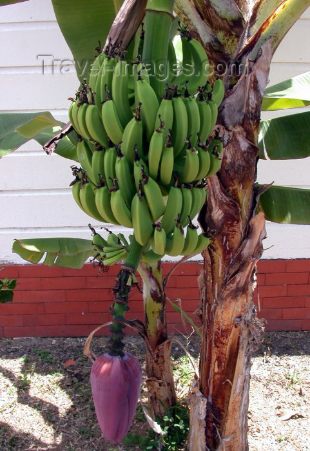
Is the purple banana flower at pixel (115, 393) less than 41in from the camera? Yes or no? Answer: No
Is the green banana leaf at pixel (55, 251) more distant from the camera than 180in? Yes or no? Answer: No
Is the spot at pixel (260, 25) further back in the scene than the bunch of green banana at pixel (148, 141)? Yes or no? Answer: Yes
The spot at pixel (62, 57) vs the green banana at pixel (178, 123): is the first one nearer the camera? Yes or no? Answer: No
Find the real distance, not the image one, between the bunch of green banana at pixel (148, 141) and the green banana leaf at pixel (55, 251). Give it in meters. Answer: About 1.065m
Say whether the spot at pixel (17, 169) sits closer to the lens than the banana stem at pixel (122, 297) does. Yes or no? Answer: No
